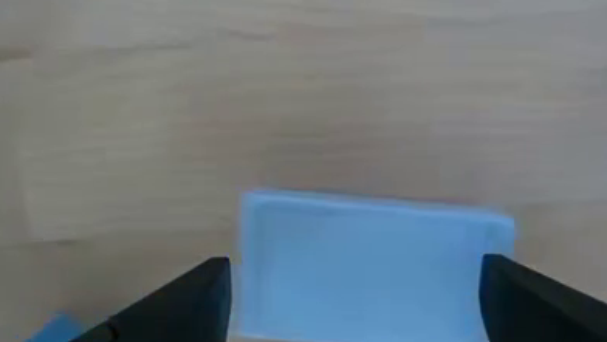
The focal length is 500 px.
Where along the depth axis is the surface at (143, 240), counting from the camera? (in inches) 5.2
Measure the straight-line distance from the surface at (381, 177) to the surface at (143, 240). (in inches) 2.5
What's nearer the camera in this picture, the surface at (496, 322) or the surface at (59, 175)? surface at (496, 322)
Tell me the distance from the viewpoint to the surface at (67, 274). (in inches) 5.3
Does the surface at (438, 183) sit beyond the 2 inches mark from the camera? Yes.
